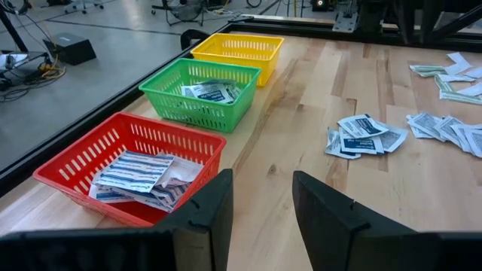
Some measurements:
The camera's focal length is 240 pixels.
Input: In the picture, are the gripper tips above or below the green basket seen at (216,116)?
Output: Below.
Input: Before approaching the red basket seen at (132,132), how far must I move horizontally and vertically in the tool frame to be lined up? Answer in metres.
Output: Left 0.148 metres, then down 0.042 metres.
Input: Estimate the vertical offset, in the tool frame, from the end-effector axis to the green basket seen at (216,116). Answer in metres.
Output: Down 0.030 metres.
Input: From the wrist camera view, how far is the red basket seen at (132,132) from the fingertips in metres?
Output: 0.243 metres.
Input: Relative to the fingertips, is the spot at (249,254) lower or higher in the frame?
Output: Lower.
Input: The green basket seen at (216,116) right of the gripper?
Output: Nope.
